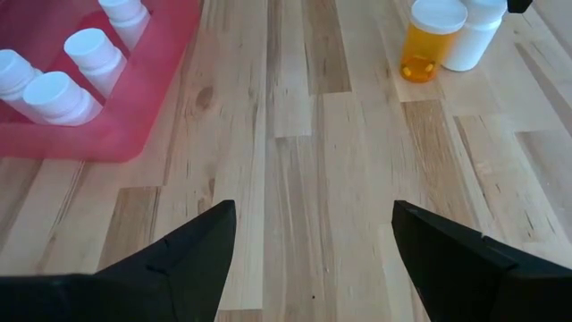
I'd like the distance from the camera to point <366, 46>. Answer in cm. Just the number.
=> 32.5
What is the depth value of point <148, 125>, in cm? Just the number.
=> 28.6
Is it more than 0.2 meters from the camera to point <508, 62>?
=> Yes.
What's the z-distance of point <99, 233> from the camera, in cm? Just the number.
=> 24.1
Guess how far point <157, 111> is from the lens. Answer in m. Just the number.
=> 0.302
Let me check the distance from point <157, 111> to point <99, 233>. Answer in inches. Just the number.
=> 5.1
